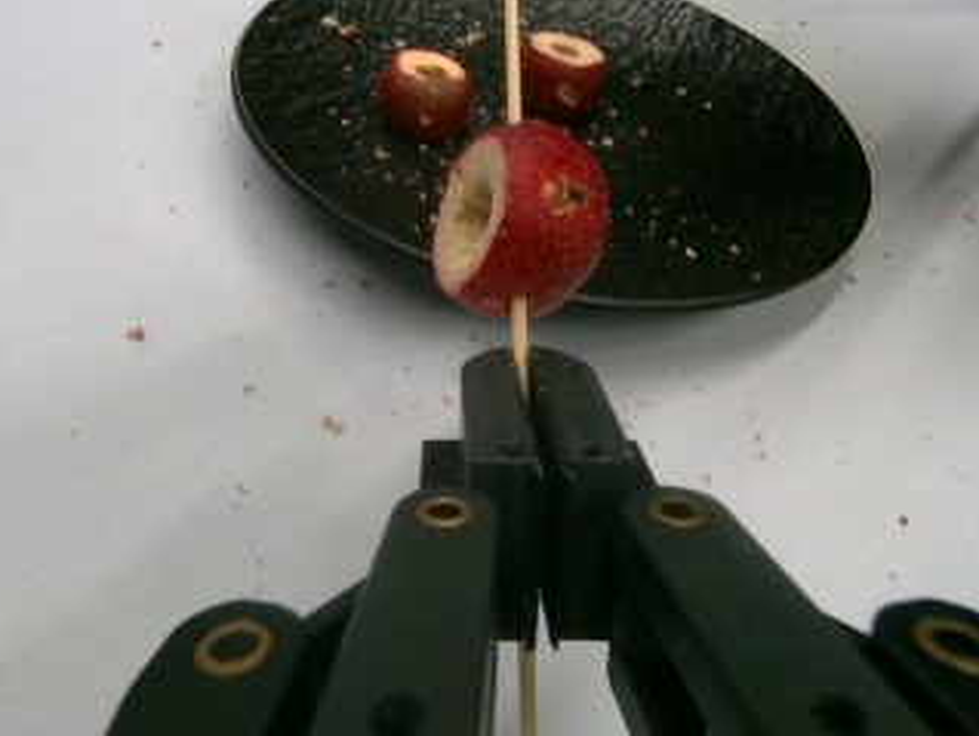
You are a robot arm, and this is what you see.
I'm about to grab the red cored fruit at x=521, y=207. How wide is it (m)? Looks like 0.023 m.
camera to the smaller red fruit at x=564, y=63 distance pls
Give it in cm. Looks like 22.0 cm.
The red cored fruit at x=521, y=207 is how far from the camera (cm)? Roughly 8.3 cm.
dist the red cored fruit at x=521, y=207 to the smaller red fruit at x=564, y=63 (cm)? Around 16.2 cm, point to point.
